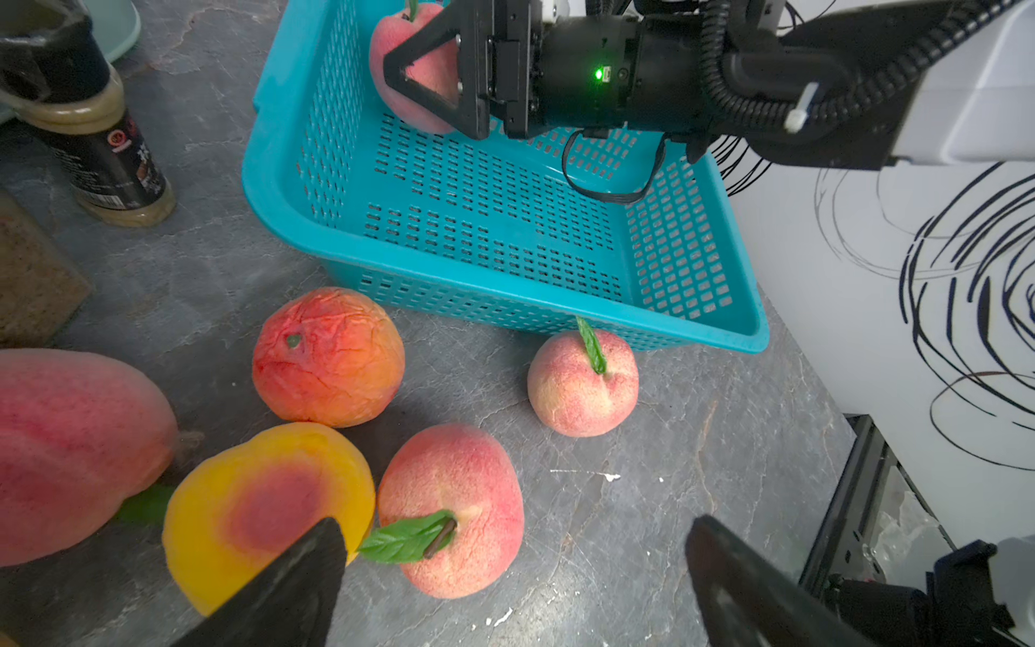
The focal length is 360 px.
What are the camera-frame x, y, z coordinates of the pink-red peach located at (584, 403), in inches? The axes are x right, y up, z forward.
[1.8, -1.8, 9.2]

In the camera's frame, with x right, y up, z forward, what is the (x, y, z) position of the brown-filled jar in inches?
[-7.3, 3.3, 6.1]

